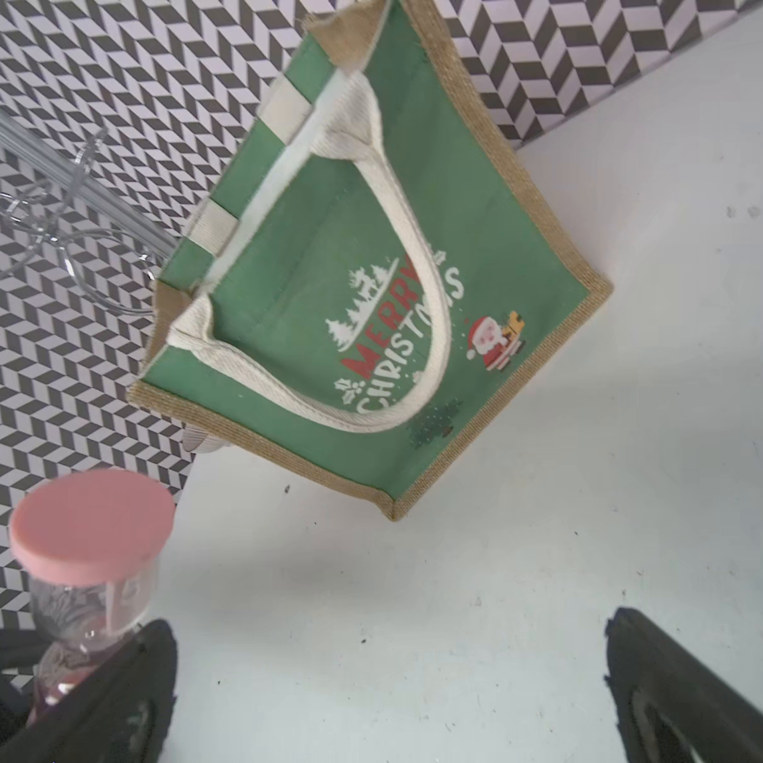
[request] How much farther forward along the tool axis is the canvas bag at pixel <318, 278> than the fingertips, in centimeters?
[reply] 17.9 centimeters.
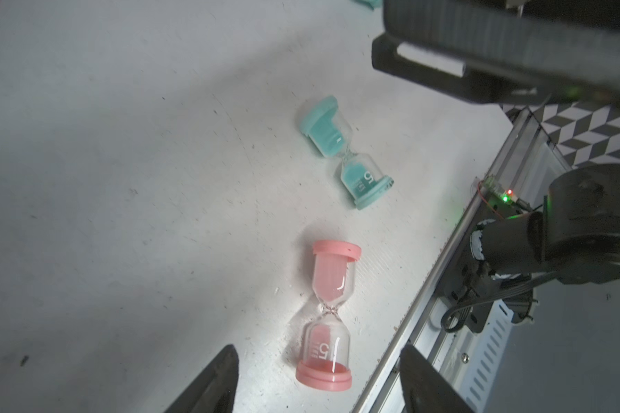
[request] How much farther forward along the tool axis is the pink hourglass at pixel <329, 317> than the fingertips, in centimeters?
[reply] 7.8 centimeters.
